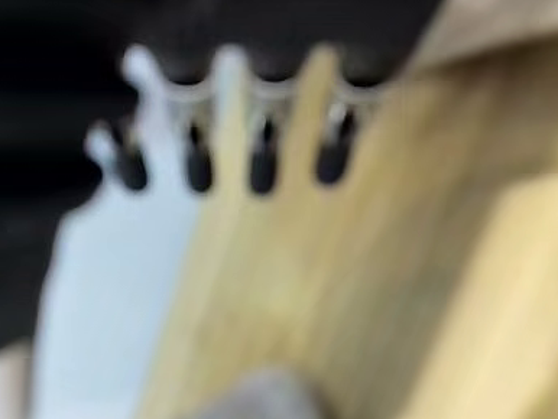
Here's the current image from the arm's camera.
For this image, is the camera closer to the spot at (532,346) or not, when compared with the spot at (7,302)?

no

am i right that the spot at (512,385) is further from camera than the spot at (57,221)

yes

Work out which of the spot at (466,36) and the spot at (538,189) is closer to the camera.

spot at (538,189)

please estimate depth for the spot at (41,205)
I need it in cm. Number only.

5.9

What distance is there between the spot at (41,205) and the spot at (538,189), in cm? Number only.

14.3

